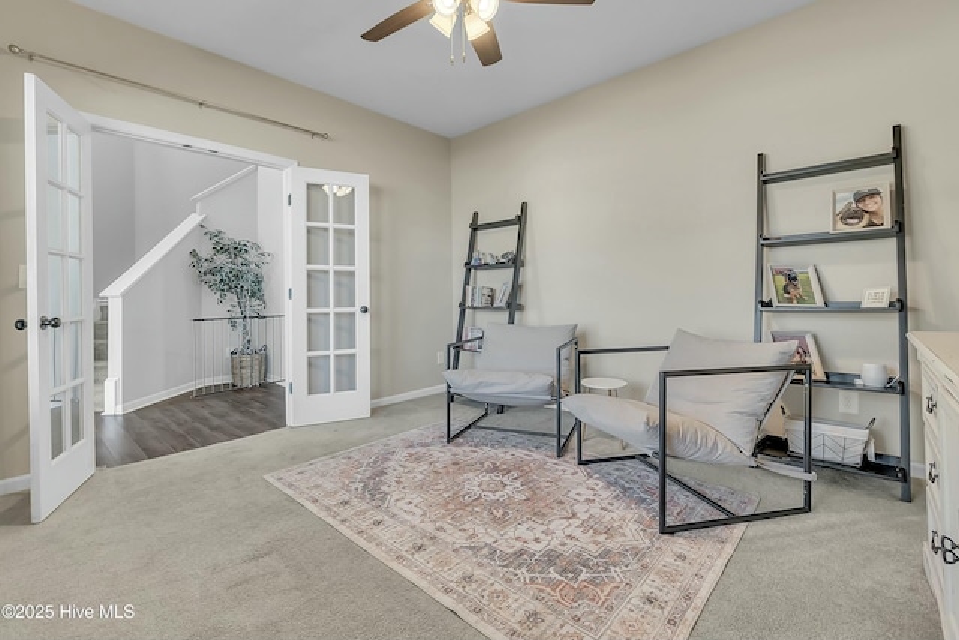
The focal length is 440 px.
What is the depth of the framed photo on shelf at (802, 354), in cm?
253.5
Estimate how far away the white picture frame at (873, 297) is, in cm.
234.0
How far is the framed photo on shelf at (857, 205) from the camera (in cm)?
238.7
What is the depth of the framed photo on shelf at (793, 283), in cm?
258.2
